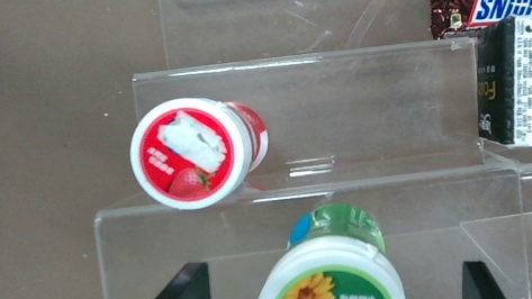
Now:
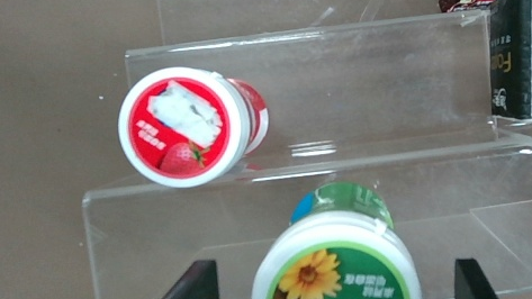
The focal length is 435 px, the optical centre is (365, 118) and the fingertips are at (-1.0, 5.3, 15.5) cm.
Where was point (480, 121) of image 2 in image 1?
[469, 142]
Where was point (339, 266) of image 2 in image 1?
[334, 288]
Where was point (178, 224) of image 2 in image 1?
[183, 241]
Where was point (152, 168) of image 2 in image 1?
[161, 191]
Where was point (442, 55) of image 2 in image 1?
[432, 80]
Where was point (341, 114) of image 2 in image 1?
[336, 135]
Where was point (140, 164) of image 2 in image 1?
[149, 188]
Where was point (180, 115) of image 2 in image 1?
[188, 142]
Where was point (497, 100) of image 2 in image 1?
[483, 124]
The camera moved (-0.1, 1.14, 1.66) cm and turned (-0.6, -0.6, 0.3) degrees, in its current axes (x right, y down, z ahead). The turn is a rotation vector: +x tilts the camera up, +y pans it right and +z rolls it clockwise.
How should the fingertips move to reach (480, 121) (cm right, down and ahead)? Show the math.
Match in image 1: (469, 142)
Lens distortion: small
Without the rotation = (469, 142) rotated by (0.6, 0.6, -0.3) degrees = (474, 137)
Shift in y = 137 − 121 = 16 px
Pixels from centre = 137 − 118 = 19 px
Depth = (focal length × move down − pixels from centre × move ahead) ÷ shift = (435 × 1.14 − 19 × 1.66) ÷ 16 = (495.9 − 31.54) ÷ 16 = 464.36 ÷ 16 = 29.0 cm
Right of the camera = (x − centre x) × depth ÷ focal length = (480 − 365) × 29.0 ÷ 435 = 7.7 cm
Down from the camera = (y − centre y) × depth ÷ focal length = (121 − 118) × 29.0 ÷ 435 = 0.2 cm
From the fingertips = (right, down, depth) − fingertips = (7.7, 0.2, 29.0) − (-1.0, 5.3, 15.5) = (8.7, -5.1, 13.5) cm
Is that point where the fingertips would close? no
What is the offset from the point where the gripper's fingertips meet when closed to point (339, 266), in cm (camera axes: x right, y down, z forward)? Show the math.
Match in image 1: (334, 288)
Lens distortion: small
Without the rotation = (334, 288) rotated by (0.6, 0.6, -0.3) degrees = (340, 283)
Shift in y = 283 − 266 = 17 px
Pixels from centre = 283 − 118 = 165 px
Depth = (focal length × move down − pixels from centre × move ahead) ÷ shift = (435 × 1.14 − 165 × 1.66) ÷ 17 = (495.9 − 273.9) ÷ 17 = 222 ÷ 17 = 13.1 cm
Right of the camera = (x − centre x) × depth ÷ focal length = (339 − 365) × 13.1 ÷ 435 = -0.8 cm
Down from the camera = (y − centre y) × depth ÷ focal length = (266 − 118) × 13.1 ÷ 435 = 4.5 cm
From the fingertips = (right, down, depth) − fingertips = (-0.8, 4.5, 13.1) − (-1.0, 5.3, 15.5) = (0.2, -0.8, -2.4) cm
Is that point where the fingertips would close? maybe
